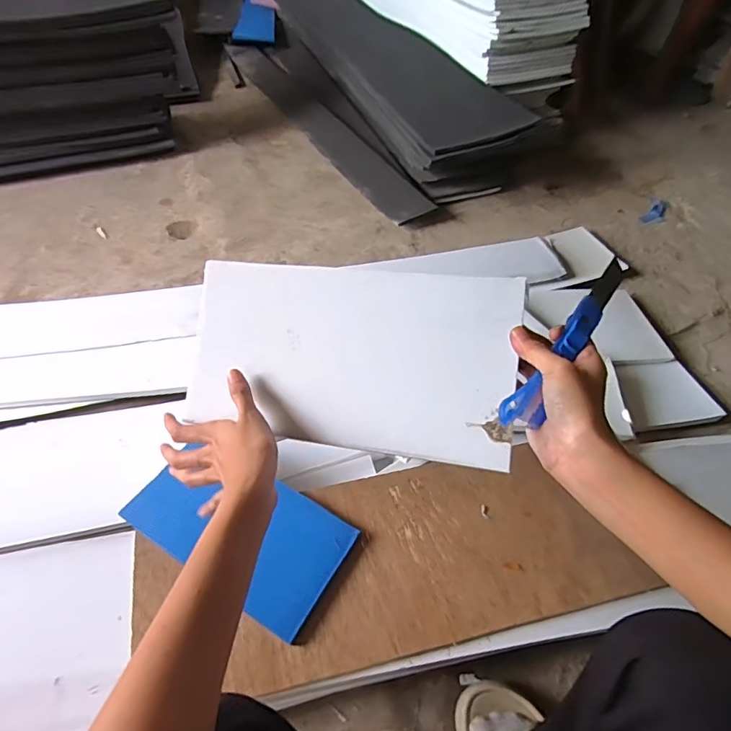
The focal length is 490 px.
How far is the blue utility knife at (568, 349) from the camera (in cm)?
37.8
